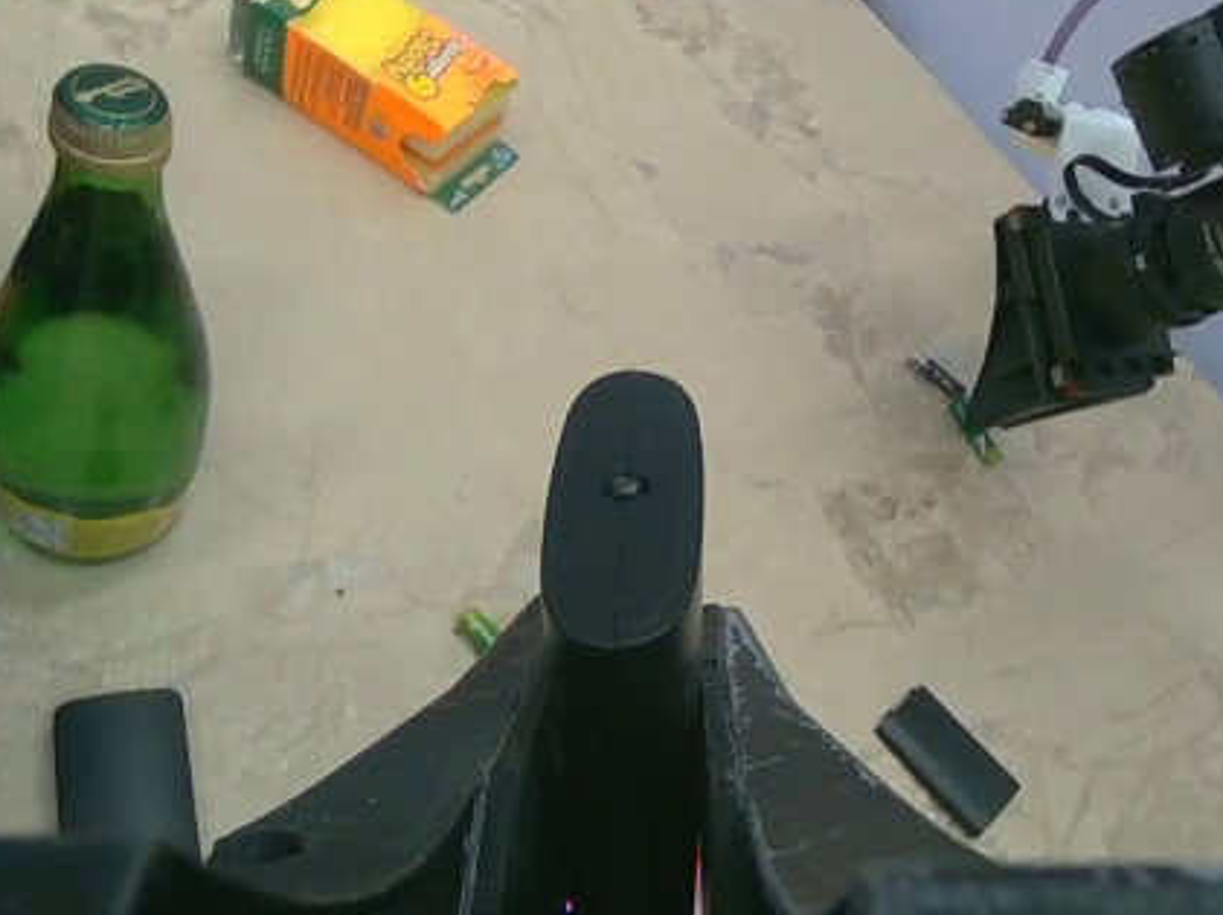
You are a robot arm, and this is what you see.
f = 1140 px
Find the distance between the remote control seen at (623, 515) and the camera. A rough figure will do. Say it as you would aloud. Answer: ten centimetres
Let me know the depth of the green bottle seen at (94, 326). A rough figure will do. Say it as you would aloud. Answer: thirty-two centimetres
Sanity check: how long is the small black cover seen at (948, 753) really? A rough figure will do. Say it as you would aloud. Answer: six centimetres
